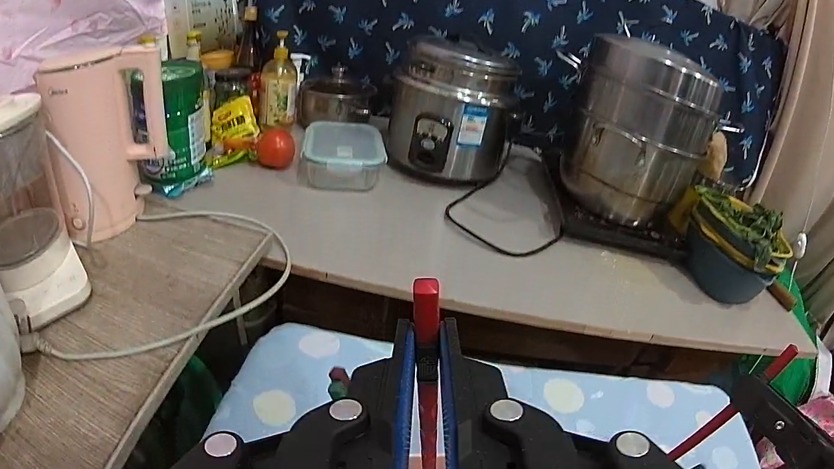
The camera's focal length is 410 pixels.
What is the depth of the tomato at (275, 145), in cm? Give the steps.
Actual span: about 7.7 cm
Edge pixels: (275, 127), (275, 169)
Span in the image = 169 - 127 = 42 px
Depth = focal length * actual span / span in the image = 410 * 7.7 / 42 = 75.2 cm
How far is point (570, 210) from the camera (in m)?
0.71
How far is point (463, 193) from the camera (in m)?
0.78
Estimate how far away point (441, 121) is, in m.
0.70
